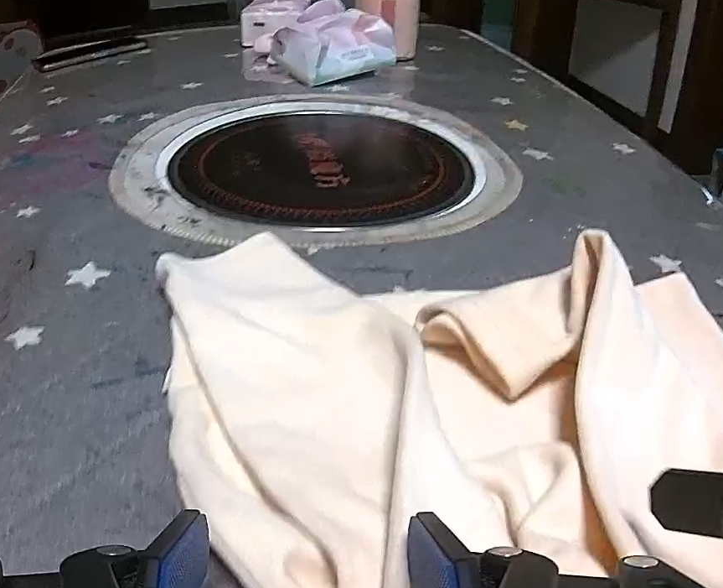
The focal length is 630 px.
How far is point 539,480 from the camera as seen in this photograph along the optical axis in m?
0.210

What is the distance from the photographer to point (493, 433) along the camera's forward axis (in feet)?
0.791

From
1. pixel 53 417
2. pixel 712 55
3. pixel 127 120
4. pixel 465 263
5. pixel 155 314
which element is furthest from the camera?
pixel 712 55

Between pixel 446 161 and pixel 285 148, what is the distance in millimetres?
131

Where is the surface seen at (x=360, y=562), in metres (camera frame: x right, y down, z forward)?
(0.001, 0.075, 0.165)

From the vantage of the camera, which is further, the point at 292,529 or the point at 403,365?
the point at 403,365

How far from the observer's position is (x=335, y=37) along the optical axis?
63.2cm

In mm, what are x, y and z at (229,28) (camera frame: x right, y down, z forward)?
(-200, -426, 912)

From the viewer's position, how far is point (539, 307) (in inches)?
10.72

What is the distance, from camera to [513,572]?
91mm

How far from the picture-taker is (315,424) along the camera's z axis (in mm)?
237

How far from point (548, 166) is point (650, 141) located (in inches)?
91.08

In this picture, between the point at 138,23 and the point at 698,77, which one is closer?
the point at 698,77

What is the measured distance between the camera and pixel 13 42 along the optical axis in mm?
2731

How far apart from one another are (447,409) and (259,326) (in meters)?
0.091

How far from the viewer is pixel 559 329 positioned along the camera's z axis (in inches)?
10.41

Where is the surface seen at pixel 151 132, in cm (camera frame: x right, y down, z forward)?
(-18.5, -15.0, 52.7)

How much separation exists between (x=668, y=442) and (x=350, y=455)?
12.9 centimetres

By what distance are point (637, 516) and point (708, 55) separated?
2.477 m

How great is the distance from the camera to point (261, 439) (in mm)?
219

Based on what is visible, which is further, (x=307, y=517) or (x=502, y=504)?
(x=502, y=504)

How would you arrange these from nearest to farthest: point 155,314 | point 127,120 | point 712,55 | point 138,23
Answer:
point 155,314, point 127,120, point 712,55, point 138,23

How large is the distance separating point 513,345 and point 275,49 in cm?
52.0
